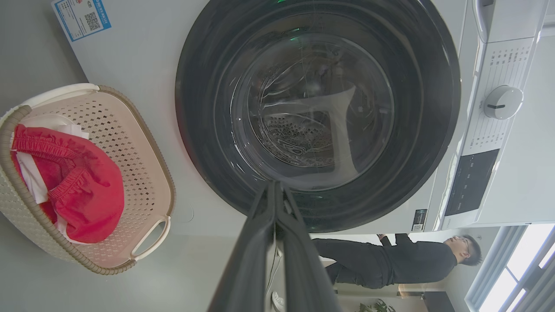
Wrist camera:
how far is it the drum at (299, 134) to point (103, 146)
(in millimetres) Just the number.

363

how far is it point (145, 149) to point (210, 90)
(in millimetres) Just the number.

181

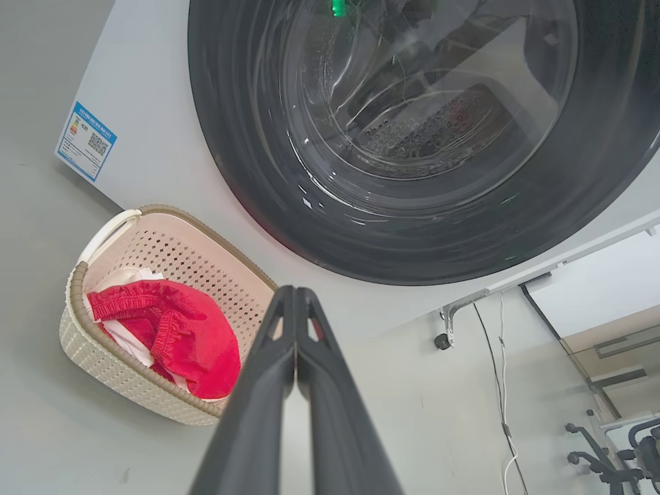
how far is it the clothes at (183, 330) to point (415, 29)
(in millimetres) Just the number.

405

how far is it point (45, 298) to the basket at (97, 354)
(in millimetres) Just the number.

148

